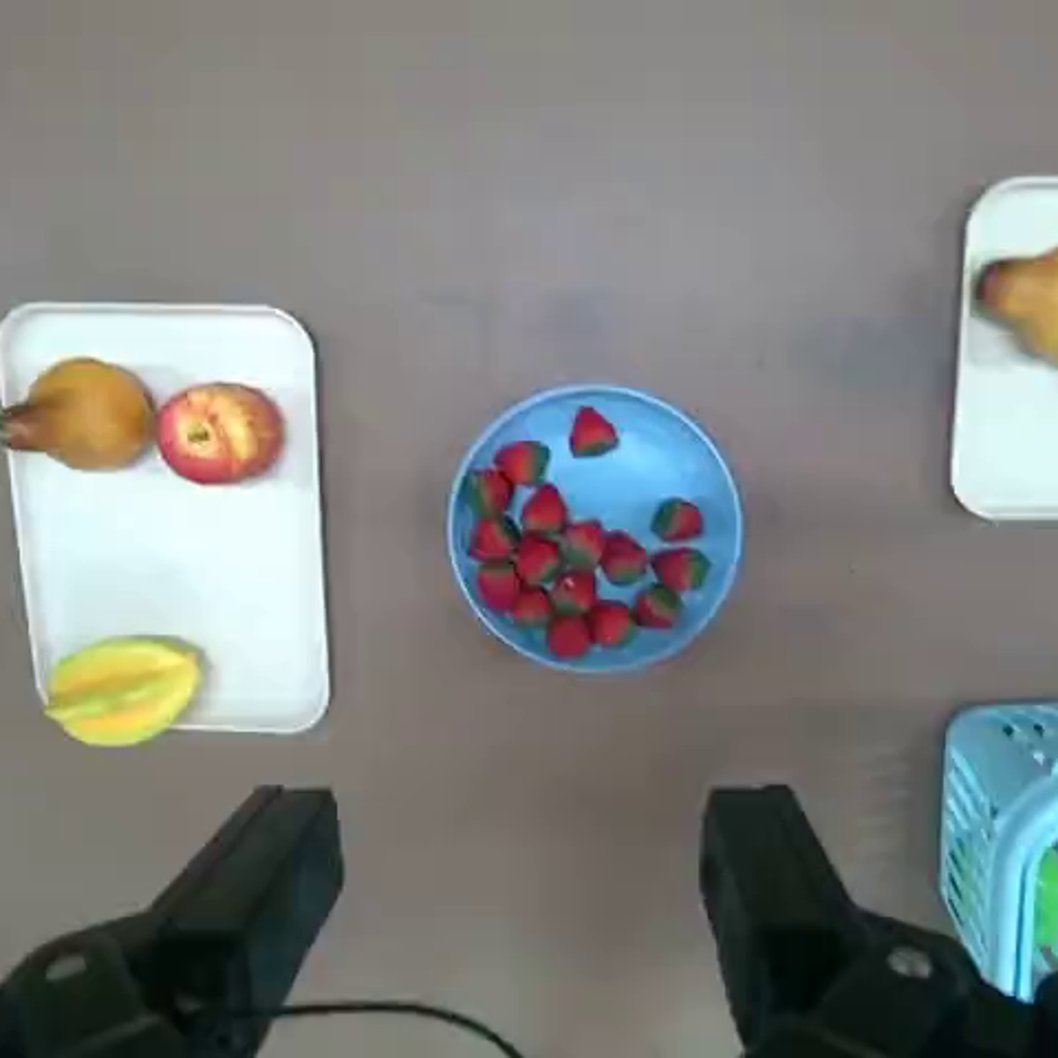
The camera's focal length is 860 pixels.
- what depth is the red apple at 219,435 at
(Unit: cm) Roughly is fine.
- 54 cm
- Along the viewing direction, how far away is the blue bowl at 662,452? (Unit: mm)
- 585 mm
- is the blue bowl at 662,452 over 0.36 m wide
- no
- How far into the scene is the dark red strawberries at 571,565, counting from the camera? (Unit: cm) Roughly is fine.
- 58 cm
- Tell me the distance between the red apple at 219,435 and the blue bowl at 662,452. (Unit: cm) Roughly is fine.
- 29 cm
